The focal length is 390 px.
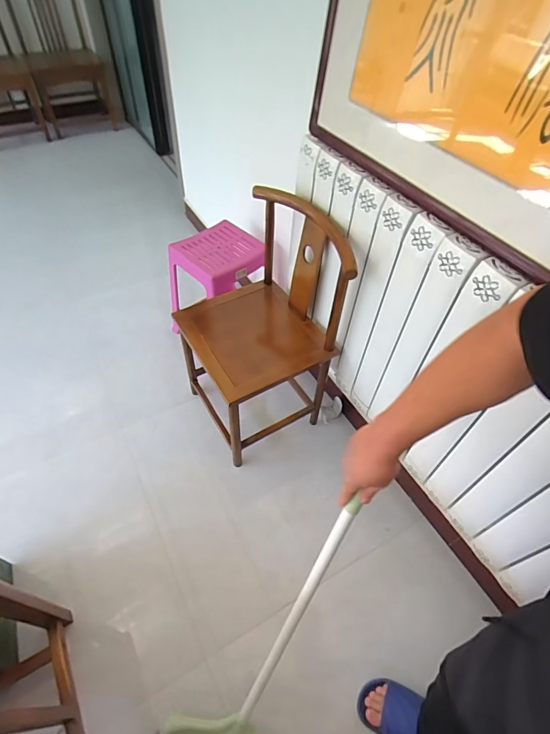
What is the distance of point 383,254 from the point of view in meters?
0.940

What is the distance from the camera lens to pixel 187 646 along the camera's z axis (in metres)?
1.093

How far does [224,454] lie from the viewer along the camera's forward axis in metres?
1.446

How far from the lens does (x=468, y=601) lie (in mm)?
1135

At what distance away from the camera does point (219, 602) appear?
3.776 ft

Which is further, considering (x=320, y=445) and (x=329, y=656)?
(x=320, y=445)

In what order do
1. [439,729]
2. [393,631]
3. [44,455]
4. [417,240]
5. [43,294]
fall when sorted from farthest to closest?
[43,294], [44,455], [393,631], [439,729], [417,240]

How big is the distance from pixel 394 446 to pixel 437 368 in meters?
0.124

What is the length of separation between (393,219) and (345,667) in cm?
114.8

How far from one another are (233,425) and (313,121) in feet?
2.813

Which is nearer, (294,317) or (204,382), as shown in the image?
(294,317)

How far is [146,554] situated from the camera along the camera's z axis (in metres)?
1.218

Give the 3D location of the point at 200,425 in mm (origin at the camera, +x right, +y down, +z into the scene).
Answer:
(-286, 224, 1502)

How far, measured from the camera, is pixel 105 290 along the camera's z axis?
2.099 meters

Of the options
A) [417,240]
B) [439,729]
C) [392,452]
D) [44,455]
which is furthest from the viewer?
[44,455]

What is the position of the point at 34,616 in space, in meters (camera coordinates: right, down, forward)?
(-0.566, 0.588, 0.927)

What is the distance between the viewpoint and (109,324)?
201.3cm

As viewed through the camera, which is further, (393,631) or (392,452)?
(393,631)

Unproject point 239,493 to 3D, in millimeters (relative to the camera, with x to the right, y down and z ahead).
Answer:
(-125, 443, 1376)

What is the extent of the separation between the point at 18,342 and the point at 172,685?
1533mm

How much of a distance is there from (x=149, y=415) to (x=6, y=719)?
37.30 inches

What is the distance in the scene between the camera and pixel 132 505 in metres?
1.296

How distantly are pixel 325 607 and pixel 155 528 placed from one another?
57.1cm
